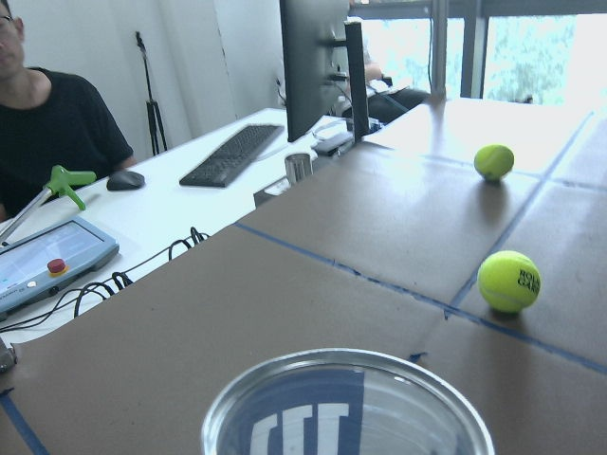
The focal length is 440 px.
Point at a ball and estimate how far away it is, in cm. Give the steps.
Location: (508, 279)
Edge pixels: (487, 302), (529, 260)
Size in pixels = √((529 − 487)² + (302 − 260)²) = 59 px
Real size ≈ 6.6 cm
Distance from the camera = focal length × real size / size in pixels = 440 × 6.6 / 59 = 49.2 cm
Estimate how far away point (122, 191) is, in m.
1.17
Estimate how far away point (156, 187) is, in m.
1.17
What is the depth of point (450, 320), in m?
0.52
